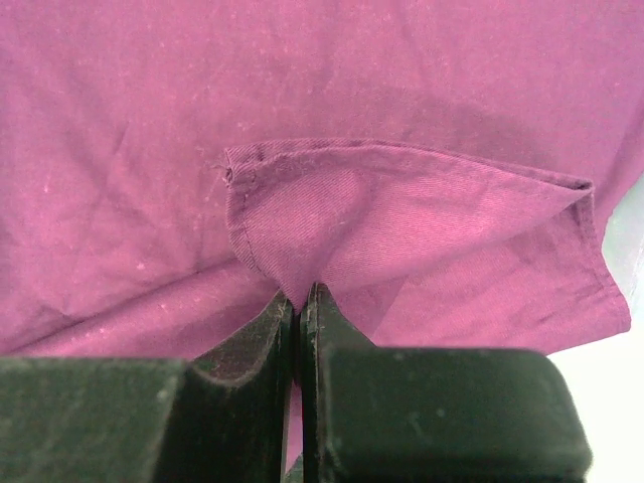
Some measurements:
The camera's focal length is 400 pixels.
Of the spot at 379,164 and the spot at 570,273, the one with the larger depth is the spot at 570,273.
